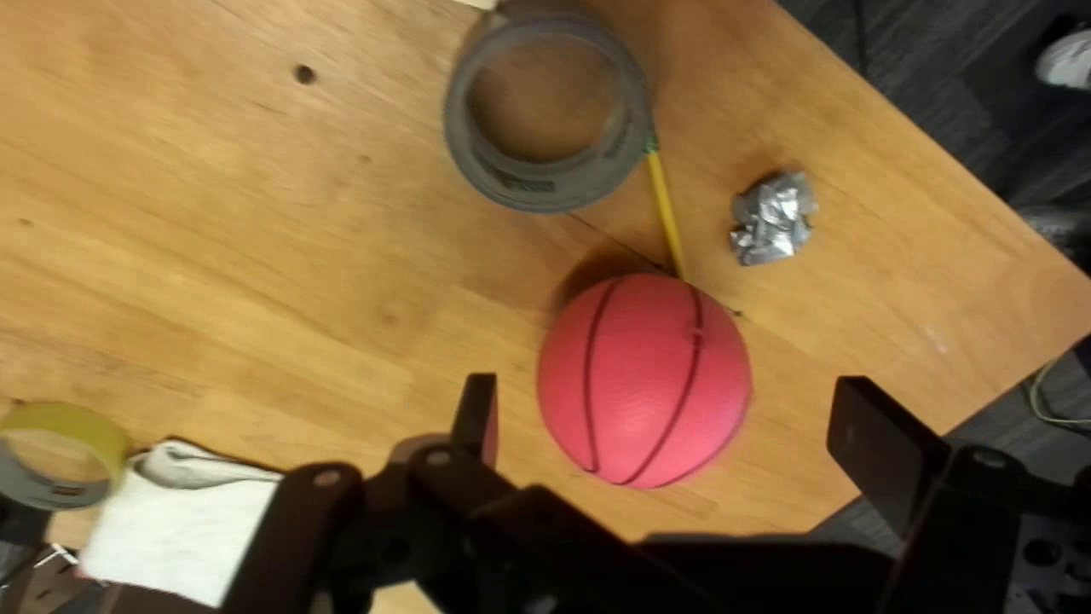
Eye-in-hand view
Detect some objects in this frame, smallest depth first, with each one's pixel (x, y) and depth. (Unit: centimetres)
red mini basketball: [643, 380]; 29.8 cm
gray duct tape roll: [581, 180]; 30.9 cm
crumpled silver foil: [772, 215]; 34.3 cm
yellow pencil: [660, 189]; 34.4 cm
yellow tape roll: [78, 427]; 40.8 cm
gray duct tape roll: [19, 482]; 42.1 cm
white cloth: [182, 518]; 46.4 cm

